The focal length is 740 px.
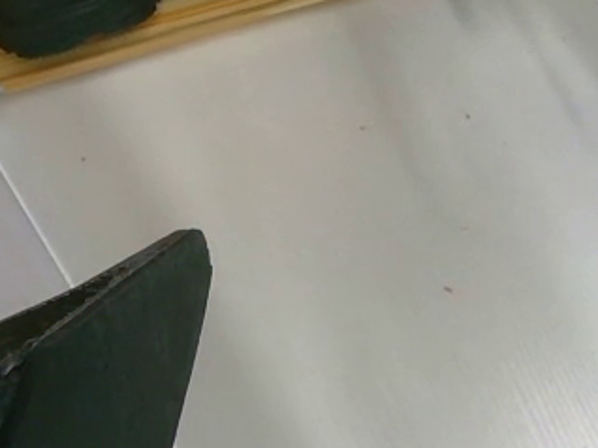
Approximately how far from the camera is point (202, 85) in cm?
42.3

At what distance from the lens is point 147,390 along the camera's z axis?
0.421ft

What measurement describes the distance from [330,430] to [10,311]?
167mm

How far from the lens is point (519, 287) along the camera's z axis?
38.3 cm

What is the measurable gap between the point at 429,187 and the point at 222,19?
5.96 inches

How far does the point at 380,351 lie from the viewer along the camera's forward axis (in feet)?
1.24

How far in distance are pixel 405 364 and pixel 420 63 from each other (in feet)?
0.56

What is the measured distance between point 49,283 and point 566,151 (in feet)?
0.93

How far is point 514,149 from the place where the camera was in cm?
40.4

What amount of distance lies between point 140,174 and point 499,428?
228mm

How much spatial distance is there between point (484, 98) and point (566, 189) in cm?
7.1

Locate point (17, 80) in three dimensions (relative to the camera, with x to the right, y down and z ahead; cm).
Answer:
(-14.9, -7.8, 41.8)

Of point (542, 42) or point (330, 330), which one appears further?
point (542, 42)

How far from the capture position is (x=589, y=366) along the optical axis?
0.37m

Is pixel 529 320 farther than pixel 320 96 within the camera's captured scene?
No

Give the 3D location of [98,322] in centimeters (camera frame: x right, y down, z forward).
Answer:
(-2.8, 1.4, 11.2)

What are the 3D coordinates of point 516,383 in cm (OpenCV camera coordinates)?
(11.0, 8.1, 37.0)

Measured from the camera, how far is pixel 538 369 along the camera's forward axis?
37.1 centimetres

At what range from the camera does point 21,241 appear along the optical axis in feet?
1.32

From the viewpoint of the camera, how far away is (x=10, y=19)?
15.01 inches
